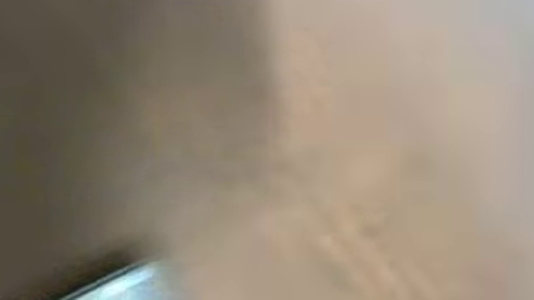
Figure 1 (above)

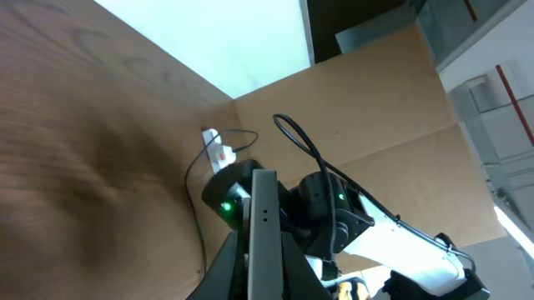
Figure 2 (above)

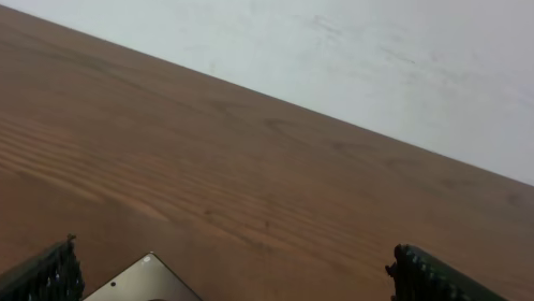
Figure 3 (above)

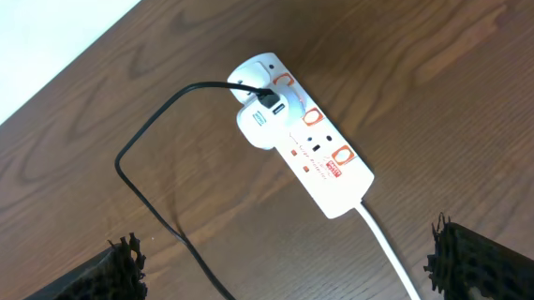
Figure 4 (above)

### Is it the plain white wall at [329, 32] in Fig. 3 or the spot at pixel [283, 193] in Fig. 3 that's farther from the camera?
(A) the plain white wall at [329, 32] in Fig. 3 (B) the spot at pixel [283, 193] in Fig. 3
(A)

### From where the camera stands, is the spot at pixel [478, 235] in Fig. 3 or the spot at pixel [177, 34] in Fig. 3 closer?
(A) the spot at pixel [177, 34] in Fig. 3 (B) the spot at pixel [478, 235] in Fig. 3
(B)

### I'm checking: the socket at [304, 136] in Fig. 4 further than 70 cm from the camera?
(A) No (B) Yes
(A)

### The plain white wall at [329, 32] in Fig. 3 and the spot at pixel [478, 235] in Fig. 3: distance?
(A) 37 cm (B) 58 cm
(A)

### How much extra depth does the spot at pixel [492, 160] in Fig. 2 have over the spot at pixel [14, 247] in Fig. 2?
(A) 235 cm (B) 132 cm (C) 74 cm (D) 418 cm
(A)

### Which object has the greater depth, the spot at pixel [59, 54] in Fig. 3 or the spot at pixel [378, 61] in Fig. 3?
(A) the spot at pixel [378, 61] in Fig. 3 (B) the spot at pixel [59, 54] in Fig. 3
(A)

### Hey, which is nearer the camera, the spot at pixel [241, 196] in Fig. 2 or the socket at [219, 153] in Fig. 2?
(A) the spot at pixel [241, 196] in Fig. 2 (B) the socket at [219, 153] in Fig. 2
(A)

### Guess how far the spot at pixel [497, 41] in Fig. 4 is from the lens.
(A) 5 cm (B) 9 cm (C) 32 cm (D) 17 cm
(C)

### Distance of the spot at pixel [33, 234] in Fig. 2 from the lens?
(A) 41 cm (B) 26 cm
(B)

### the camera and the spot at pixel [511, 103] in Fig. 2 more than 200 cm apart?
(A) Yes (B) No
(A)

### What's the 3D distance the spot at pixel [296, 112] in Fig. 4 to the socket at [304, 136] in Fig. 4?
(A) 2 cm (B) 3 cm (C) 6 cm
(B)

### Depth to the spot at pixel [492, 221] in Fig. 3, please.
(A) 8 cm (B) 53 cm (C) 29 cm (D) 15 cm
(B)

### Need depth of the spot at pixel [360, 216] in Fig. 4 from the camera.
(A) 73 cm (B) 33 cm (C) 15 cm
(B)

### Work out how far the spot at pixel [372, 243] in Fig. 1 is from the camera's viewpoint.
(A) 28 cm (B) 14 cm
(A)

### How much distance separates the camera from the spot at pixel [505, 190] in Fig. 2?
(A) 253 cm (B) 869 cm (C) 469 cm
(A)

